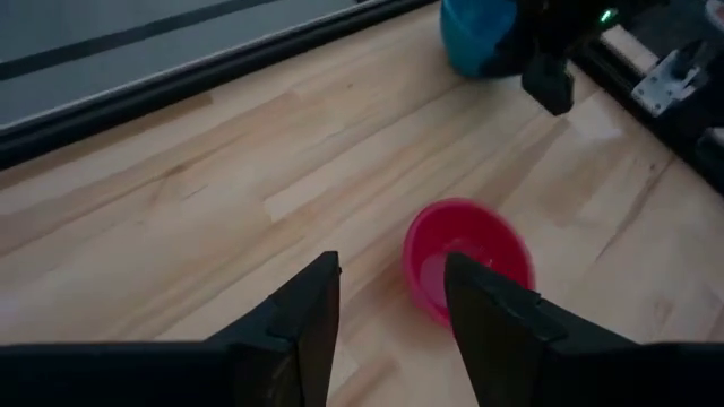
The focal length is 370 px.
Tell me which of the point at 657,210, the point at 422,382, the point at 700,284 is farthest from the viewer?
the point at 657,210

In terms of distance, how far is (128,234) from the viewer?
0.294 metres

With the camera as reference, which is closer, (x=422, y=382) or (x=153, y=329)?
(x=153, y=329)

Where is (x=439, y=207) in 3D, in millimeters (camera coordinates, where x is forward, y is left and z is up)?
(320, -65, 0)

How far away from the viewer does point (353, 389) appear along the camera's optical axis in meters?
0.287

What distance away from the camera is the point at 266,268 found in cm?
31.1

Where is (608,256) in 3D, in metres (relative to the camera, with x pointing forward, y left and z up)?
(0.414, -0.278, -0.056)

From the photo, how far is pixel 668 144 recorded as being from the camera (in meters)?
0.534

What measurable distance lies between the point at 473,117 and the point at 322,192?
0.741 ft

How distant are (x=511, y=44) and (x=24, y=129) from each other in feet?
1.478

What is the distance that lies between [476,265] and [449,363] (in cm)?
25.3

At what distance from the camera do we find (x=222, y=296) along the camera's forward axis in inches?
11.51

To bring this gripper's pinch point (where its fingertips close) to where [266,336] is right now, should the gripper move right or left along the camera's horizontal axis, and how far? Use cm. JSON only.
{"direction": "left", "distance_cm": 2.6}

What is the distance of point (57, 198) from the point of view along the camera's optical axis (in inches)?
11.49

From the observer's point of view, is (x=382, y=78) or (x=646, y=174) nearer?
(x=382, y=78)

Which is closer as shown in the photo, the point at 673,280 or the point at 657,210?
the point at 673,280

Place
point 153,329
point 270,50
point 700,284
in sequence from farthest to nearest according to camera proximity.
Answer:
1. point 700,284
2. point 270,50
3. point 153,329

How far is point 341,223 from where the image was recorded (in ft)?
1.139

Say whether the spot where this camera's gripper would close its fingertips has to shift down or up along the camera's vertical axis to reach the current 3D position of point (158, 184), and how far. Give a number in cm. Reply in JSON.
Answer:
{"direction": "up", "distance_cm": 3.8}

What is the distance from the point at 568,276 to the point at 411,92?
27.5cm

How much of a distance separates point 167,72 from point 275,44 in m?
0.118

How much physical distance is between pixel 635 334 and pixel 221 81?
504 millimetres

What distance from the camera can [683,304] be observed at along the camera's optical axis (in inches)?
16.21

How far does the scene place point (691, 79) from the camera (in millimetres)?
537

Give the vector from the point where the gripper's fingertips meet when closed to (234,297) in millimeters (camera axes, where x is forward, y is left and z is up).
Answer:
(185, 115, -54)

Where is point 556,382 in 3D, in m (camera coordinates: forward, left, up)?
(0.058, -0.031, -0.028)

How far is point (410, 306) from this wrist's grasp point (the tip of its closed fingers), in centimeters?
23.2
